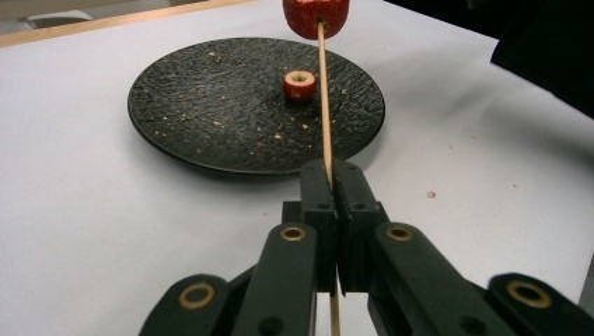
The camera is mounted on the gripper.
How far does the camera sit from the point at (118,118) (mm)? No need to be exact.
251 millimetres or so.
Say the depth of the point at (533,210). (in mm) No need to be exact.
That's 213 millimetres.
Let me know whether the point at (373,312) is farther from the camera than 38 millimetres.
Yes.
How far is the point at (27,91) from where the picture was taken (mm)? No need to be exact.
265 millimetres from the camera.
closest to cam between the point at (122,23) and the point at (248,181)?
The point at (248,181) is the nearer one.
